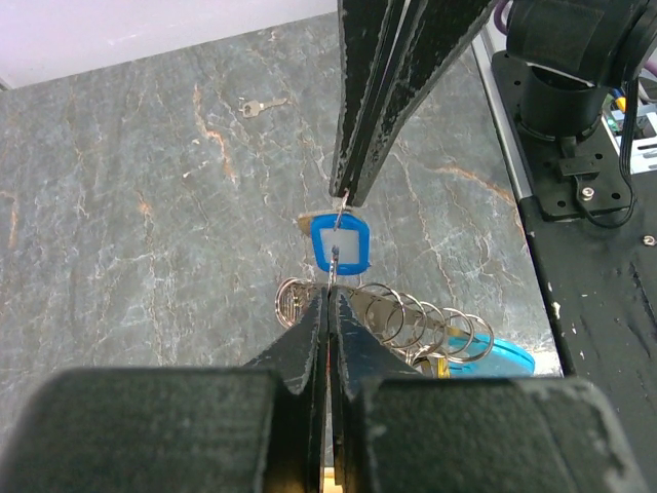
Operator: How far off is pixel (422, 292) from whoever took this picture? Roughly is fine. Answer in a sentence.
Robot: From the viewpoint of this photo, pixel (422, 292) is 13 inches away.
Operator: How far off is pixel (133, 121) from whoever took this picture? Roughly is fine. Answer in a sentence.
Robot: From the viewpoint of this photo, pixel (133, 121) is 20 inches away.
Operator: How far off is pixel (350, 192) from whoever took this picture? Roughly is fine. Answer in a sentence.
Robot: From the viewpoint of this photo, pixel (350, 192) is 5 inches away.
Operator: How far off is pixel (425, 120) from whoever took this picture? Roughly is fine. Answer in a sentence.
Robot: From the viewpoint of this photo, pixel (425, 120) is 16 inches away.
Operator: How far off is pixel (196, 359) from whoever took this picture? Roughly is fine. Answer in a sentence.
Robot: From the viewpoint of this photo, pixel (196, 359) is 13 inches away.
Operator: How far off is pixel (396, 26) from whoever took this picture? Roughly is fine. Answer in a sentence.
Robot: From the viewpoint of this photo, pixel (396, 26) is 4 inches away.
